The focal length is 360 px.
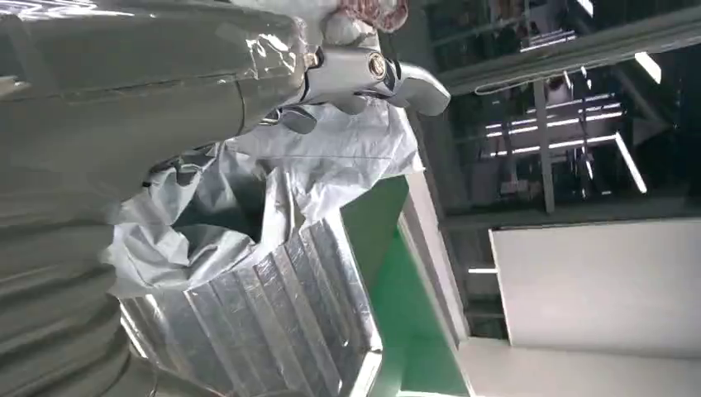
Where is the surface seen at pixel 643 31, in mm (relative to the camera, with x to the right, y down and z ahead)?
(1597, -936, 1946)

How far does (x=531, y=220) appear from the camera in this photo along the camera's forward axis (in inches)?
117.21

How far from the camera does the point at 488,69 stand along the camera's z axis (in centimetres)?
237.0

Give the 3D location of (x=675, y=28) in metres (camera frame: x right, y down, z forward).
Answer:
(1.721, -0.925, 1.889)

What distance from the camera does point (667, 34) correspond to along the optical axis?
1.909 m

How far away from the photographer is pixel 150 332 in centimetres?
20.9

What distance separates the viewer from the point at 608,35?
79.37 inches

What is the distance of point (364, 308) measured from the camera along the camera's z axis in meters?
0.435

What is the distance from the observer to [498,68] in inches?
92.09

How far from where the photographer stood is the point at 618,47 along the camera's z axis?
6.636 feet
